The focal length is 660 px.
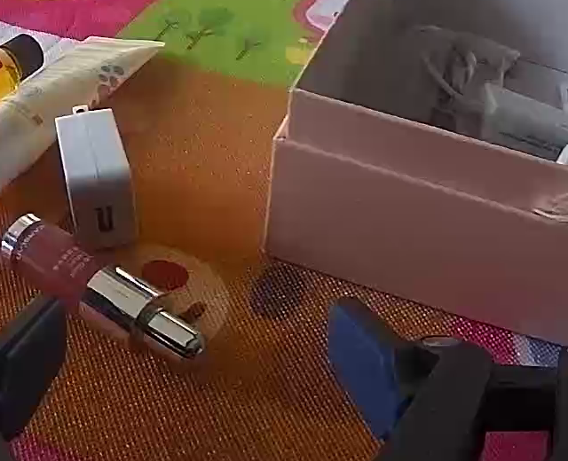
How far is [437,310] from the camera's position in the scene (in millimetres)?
223

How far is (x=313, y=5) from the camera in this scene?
37.6 centimetres

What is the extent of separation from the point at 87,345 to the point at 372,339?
118 mm

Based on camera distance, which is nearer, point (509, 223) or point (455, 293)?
point (509, 223)

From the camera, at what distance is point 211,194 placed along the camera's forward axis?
0.837 feet

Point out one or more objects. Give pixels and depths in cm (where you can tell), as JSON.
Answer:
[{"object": "pink box", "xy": [524, 238], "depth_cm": 18.9}, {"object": "white charger", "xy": [98, 180], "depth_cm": 20.6}, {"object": "pink lipstick", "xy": [98, 286], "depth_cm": 19.1}, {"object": "white tube", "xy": [45, 109]}]

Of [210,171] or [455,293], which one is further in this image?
[210,171]

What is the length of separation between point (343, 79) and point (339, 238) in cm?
6.9

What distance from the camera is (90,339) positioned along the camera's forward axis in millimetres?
201

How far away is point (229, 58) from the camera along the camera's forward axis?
12.85 inches

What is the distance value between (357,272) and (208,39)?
0.577ft

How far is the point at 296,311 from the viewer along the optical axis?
21.9cm

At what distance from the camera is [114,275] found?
193 millimetres

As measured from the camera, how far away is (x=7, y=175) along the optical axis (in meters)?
0.231

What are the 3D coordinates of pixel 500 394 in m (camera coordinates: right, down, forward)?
(0.030, 0.023, 0.085)

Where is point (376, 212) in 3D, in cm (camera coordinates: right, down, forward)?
(2.9, -0.5, 20.2)

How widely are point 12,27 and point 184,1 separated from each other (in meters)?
0.102

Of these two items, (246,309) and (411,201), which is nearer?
(411,201)
